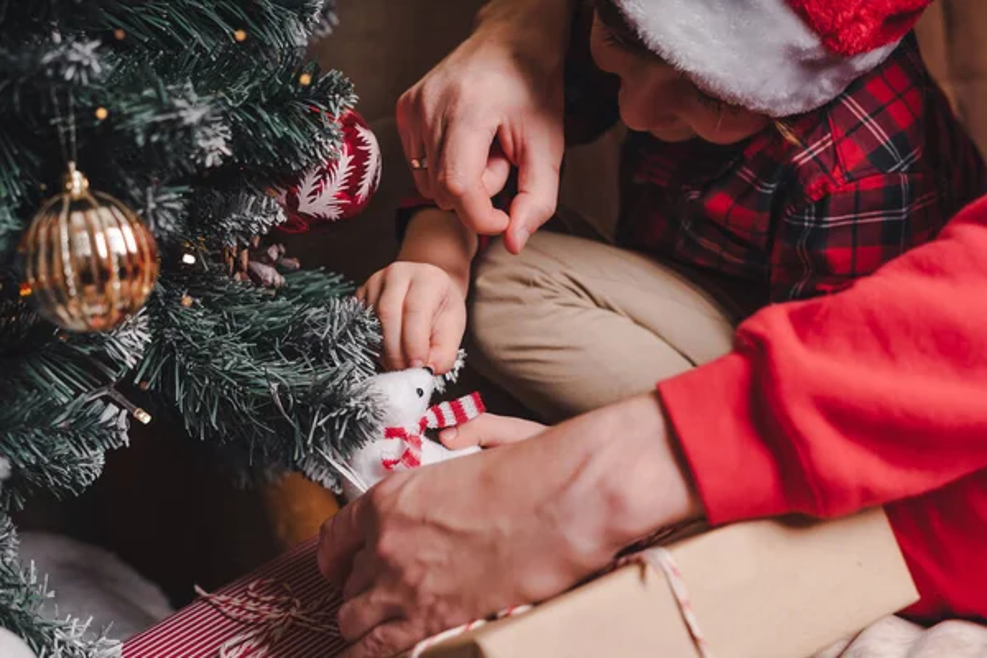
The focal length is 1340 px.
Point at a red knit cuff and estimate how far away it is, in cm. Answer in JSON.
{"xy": [726, 441], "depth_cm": 72.8}
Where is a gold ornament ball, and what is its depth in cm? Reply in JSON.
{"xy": [88, 259], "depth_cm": 65.5}
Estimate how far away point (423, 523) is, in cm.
77.1
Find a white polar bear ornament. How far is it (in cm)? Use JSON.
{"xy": [407, 428], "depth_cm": 86.6}
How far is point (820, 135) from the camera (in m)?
0.987
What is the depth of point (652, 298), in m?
1.107
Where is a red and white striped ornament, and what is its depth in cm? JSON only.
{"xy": [336, 181], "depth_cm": 86.7}
